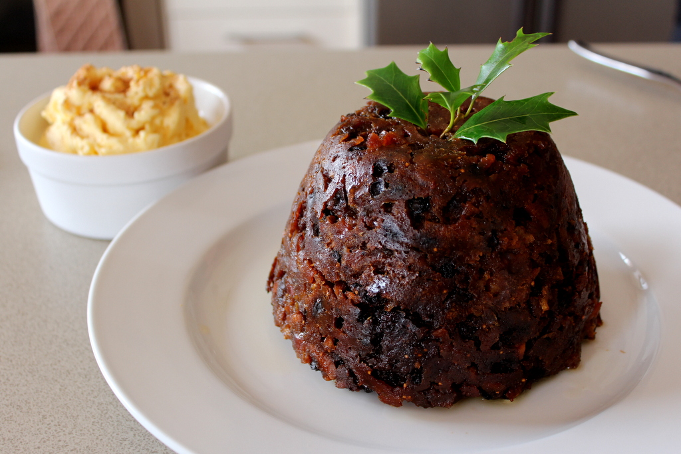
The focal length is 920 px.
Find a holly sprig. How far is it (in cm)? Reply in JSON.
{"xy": [455, 96], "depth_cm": 38.6}
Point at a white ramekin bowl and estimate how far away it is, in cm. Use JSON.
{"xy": [118, 175], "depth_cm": 48.2}
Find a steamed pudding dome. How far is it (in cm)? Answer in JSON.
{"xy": [434, 261], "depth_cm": 37.0}
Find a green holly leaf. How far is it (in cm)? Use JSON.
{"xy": [511, 118], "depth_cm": 38.5}
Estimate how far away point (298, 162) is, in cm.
52.9
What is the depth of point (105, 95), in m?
0.494
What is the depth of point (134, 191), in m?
0.492
